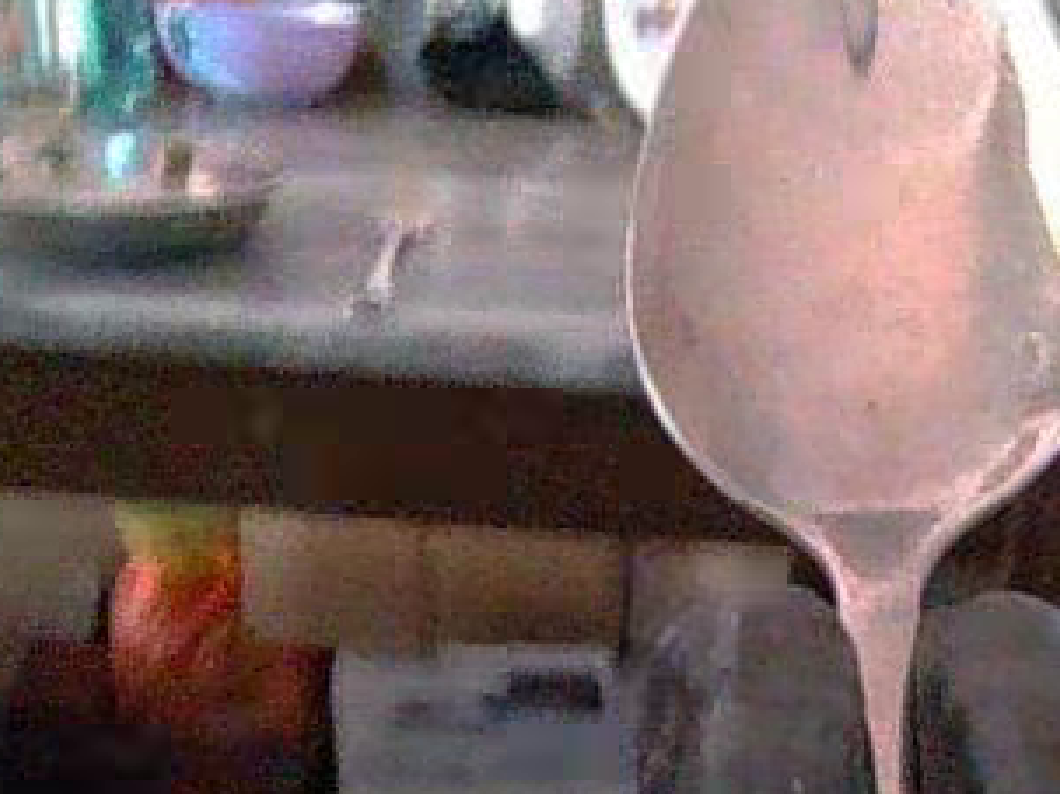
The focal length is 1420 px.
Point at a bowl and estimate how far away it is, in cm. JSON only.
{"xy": [267, 50], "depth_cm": 94.1}
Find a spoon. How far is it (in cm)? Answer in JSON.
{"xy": [865, 211], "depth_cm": 11.7}
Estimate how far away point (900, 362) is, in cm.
11.6
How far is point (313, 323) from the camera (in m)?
0.54
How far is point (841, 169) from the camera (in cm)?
11.7
